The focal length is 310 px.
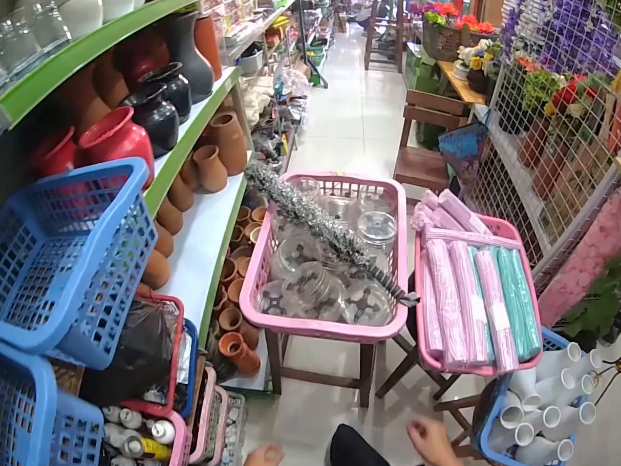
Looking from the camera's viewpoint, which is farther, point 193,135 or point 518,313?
point 193,135

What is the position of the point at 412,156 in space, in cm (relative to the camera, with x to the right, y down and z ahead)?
(59.6, -45.6, 174.2)

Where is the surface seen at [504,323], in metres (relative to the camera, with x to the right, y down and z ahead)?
(0.407, 0.185, 0.549)

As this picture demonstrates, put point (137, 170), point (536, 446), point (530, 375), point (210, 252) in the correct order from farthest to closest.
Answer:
point (210, 252) → point (530, 375) → point (536, 446) → point (137, 170)

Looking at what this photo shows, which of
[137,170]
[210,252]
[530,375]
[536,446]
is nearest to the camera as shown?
[137,170]

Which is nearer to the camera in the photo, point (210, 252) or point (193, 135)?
point (193, 135)

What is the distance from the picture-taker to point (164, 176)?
62.5cm

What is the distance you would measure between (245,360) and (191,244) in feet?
1.529

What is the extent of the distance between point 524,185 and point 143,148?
4.176ft

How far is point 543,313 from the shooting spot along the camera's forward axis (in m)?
0.790

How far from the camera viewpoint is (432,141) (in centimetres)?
216.9

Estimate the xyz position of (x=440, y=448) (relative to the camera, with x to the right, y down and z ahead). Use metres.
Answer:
(0.223, 0.370, 0.413)

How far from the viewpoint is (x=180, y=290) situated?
0.897 meters

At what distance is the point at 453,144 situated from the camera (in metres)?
1.374

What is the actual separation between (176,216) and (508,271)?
39.64 inches

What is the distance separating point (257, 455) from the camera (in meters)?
0.497

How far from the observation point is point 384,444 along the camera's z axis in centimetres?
117.8

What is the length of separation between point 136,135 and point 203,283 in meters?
0.508

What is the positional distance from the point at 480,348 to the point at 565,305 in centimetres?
47.2

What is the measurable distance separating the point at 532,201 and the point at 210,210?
1.212 meters

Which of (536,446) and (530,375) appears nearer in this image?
(536,446)

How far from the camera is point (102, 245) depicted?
307 mm

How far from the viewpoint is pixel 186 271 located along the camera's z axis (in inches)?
37.04
